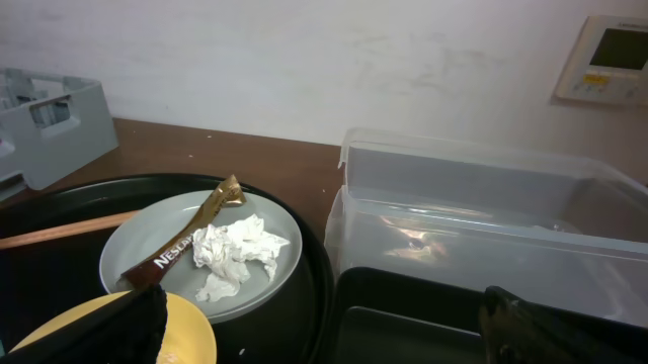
Is a left pan the correct fix for the yellow bowl at (187, 342) being off-centre?
Answer:
yes
If someone accidentally deleted half the image and the part of the plate at (143, 234) vanished, which half went, right or left?
Answer:
left
Seen from the wrist camera, if the arm fetches the brown wrapper and brings it back to the gripper's starting point, is the trip back a move to the left?
Answer:
no
